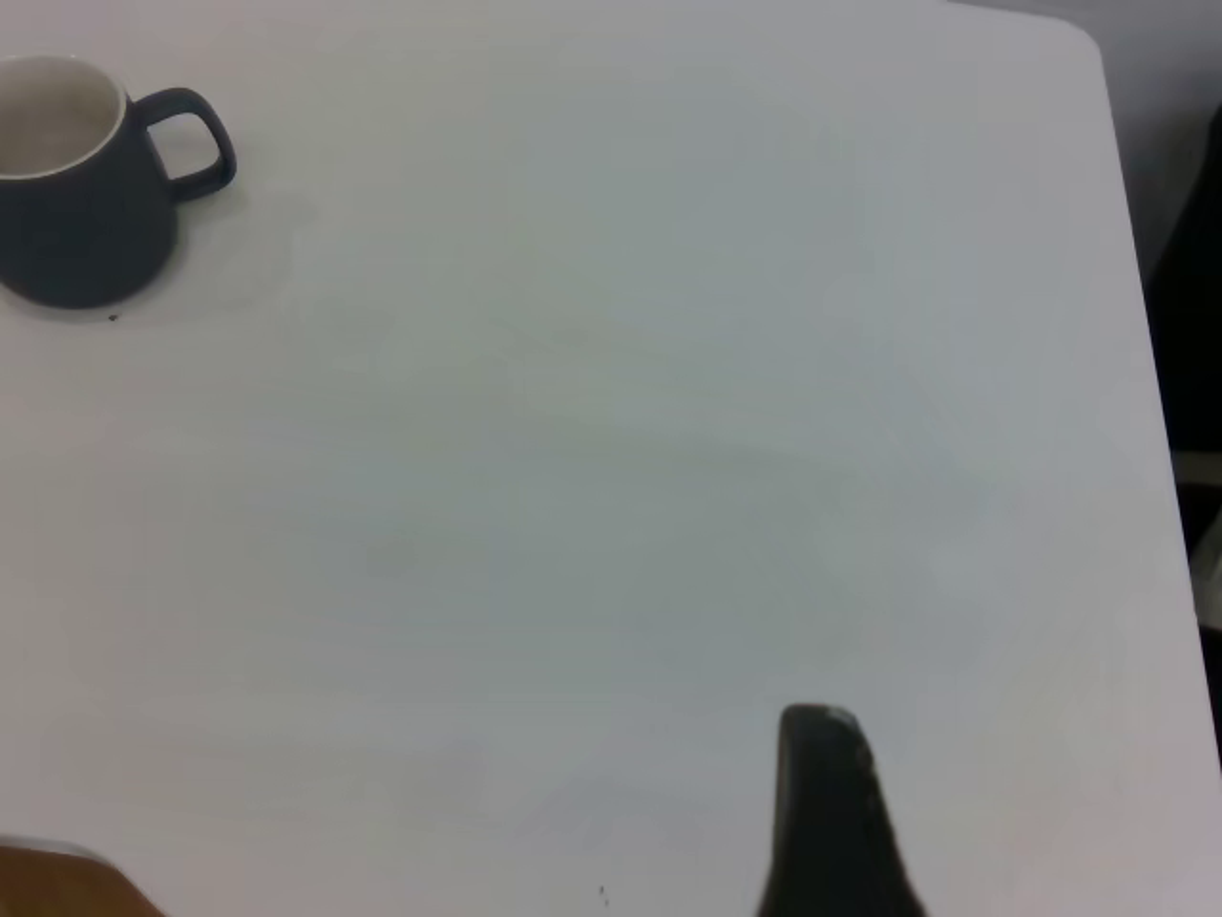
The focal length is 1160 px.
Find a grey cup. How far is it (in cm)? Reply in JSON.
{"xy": [79, 209], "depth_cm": 49.9}
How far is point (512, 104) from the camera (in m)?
0.647
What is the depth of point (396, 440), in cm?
53.6
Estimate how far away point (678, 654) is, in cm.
49.6
